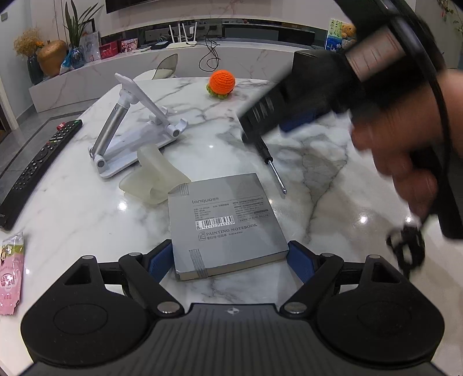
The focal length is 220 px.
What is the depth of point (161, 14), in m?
1.15
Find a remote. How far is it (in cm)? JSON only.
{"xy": [50, 149], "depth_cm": 24.9}
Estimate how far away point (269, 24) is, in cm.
120.7
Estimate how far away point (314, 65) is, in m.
0.10
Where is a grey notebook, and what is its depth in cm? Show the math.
Position in the image: (225, 227)
Opposite edges: (171, 235), (274, 215)
Span in the image = √((274 − 171)² + (235 − 215)²) = 105 px
True span ≈ 7.5 cm
Distance = focal length × true span / span in the image = 220 × 7.5 / 105 = 15.7 cm
